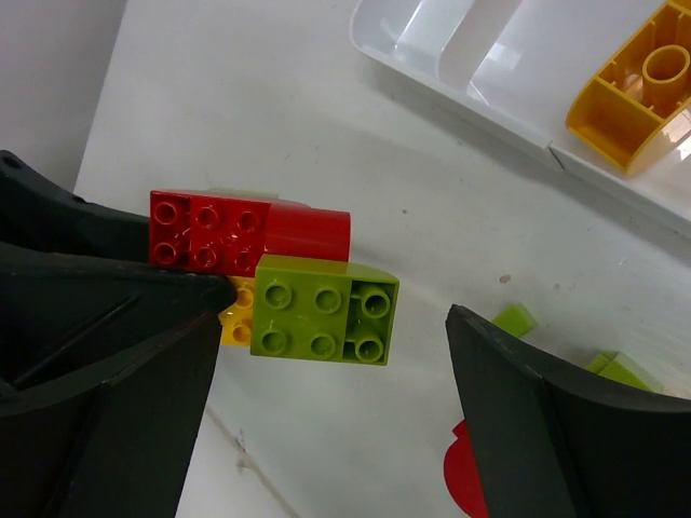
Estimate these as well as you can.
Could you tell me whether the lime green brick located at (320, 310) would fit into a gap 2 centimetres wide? no
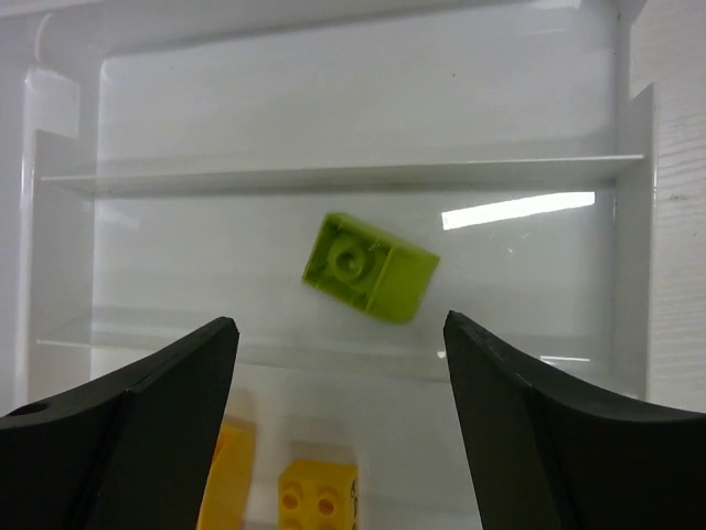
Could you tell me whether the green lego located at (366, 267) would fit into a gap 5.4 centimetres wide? yes
